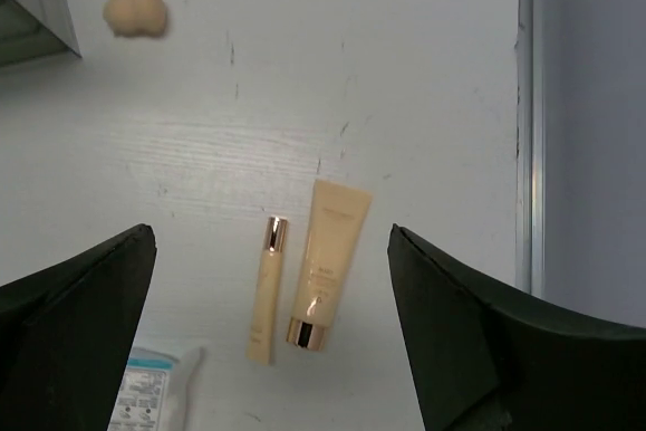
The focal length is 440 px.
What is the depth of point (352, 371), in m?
0.39
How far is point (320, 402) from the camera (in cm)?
38.5
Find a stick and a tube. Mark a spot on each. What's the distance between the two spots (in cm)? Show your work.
Stick: pixel (263, 294), depth: about 38.4 cm
Tube: pixel (323, 260), depth: about 37.5 cm
Offset in the image plane: about 6.0 cm
Depth offset = 38.4 - 37.5 = 0.9 cm
Straight-line distance = sqrt(offset in the image plane^2 + depth offset^2) = sqrt(6.0^2 + 0.9^2) = 6.1 cm
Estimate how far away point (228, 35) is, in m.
0.42
